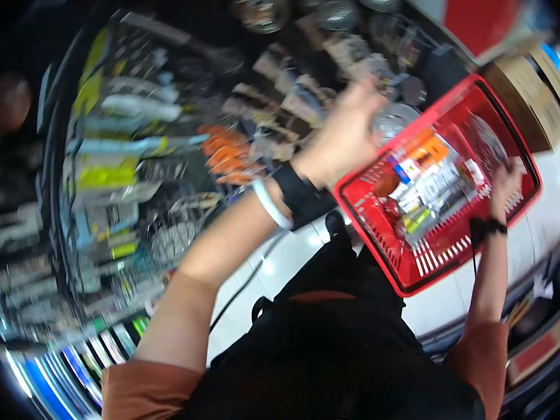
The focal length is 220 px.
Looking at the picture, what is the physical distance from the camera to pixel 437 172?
492mm

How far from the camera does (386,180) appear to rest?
59.4 cm

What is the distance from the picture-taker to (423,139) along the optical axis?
0.522 m

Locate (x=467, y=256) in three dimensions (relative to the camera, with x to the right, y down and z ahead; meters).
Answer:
(0.414, 0.106, 0.337)

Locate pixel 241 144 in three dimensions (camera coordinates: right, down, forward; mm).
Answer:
(-103, -174, 547)

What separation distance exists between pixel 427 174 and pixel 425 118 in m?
0.221

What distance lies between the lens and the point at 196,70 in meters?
0.357

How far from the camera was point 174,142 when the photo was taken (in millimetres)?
349

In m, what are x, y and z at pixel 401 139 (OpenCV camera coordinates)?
(0.253, -0.148, 0.383)

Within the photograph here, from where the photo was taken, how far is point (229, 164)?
1.635ft

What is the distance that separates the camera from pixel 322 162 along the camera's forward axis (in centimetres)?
22.0

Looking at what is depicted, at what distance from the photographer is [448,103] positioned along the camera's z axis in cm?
30.3

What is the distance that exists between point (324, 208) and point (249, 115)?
38.7 cm

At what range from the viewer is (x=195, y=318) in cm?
20.9
